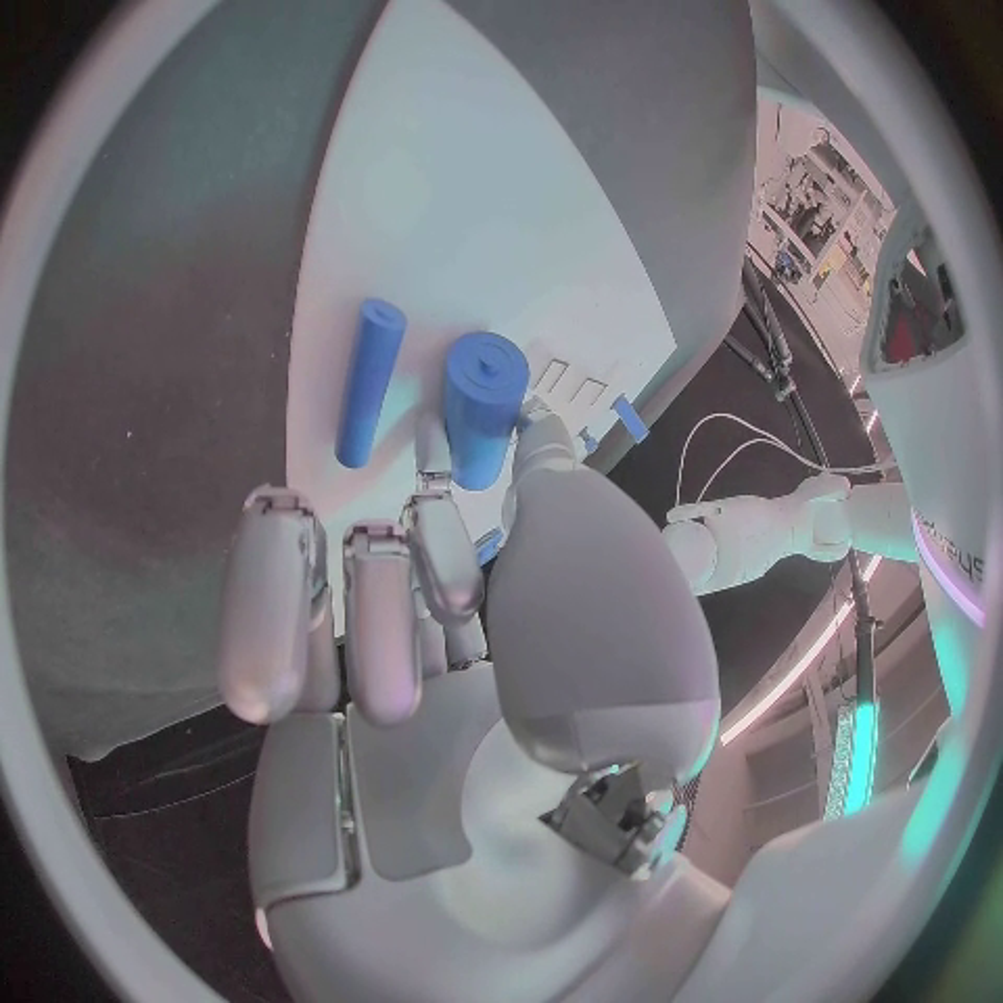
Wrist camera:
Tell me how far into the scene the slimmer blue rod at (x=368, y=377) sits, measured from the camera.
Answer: about 8 cm
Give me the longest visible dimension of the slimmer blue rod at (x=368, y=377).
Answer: about 5 cm
